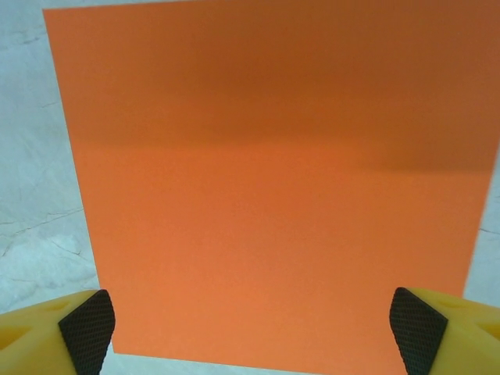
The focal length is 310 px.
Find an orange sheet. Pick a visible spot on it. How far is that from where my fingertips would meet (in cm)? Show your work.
Where the fingertips would meet: pixel (251, 304), depth ≈ 9.3 cm
Orange sheet: pixel (285, 156), depth ≈ 13.6 cm
Forward = object depth − fingertip depth = 13.6 − 9.3 = 4.3 cm
Right of the fingertips ≈ 1.6 cm
Down from the fingertips ≈ -4.9 cm
Straight-line distance = √(forward² + right² + down²) = √(4.3² + 1.6² + (-4.9)²) = 6.7 cm
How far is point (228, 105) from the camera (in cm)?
13.2
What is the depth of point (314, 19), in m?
0.12
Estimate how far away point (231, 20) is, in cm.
12.1
